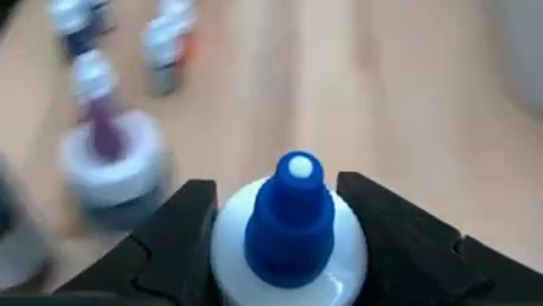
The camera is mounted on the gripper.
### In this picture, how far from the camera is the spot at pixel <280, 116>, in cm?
28.6 cm.

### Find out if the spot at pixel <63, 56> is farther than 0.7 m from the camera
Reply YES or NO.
NO.

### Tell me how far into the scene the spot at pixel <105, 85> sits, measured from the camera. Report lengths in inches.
9.6 in.

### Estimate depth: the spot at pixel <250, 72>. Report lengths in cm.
30.0 cm.

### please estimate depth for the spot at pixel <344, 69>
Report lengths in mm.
309 mm.

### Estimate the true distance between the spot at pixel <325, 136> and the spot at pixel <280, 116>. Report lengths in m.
0.028 m.

